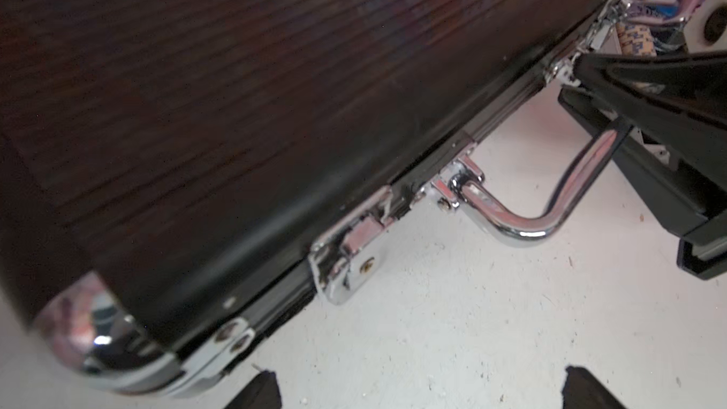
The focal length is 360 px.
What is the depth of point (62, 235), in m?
0.067
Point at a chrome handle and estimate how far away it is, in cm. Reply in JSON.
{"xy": [458, 182], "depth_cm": 12.4}
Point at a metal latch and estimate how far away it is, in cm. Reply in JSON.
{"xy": [347, 251], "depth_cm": 9.7}
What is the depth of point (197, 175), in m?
0.078
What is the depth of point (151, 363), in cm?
6.8
